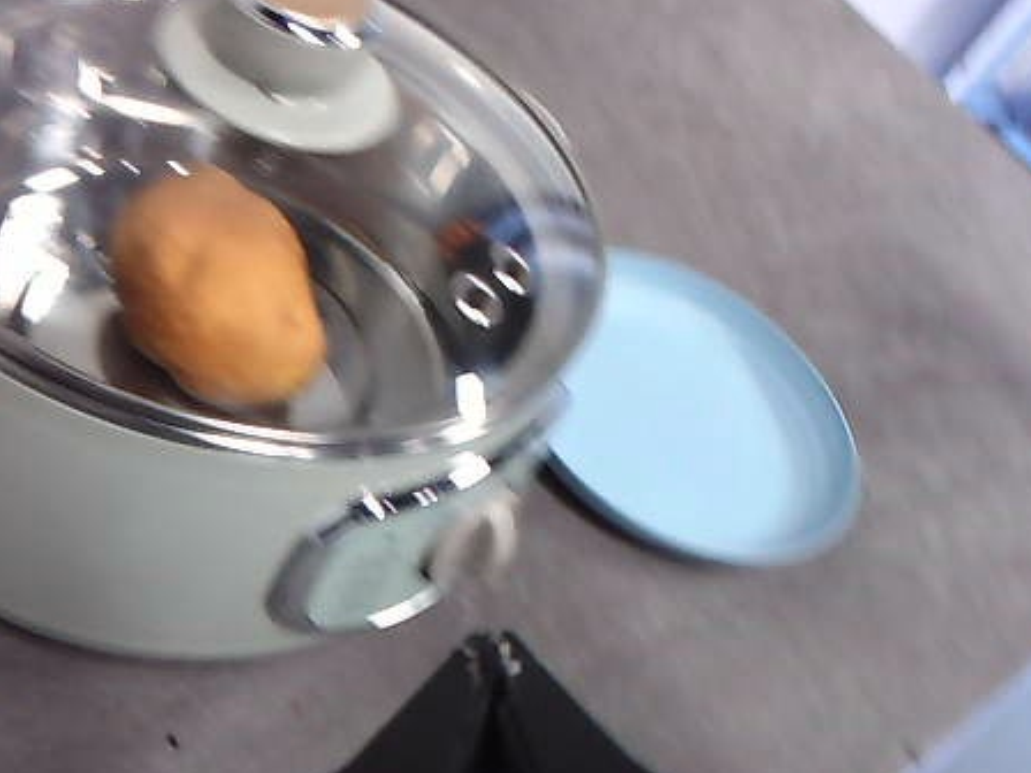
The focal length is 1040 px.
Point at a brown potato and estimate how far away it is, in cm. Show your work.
Position in the image: (210, 270)
Opposite edges: (186, 175), (243, 402)
Apparent size = √((243 - 186)² + (402 - 175)²) = 234 px
True size ≈ 8.1 cm
Depth = focal length · true size / apparent size = 1040 · 8.1 / 234 = 36.0 cm
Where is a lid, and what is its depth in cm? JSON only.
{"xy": [63, 58], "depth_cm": 36.3}
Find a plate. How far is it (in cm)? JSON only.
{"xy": [700, 433], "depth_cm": 54.1}
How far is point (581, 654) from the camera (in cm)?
43.1
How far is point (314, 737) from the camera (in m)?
0.366
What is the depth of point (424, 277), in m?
0.427
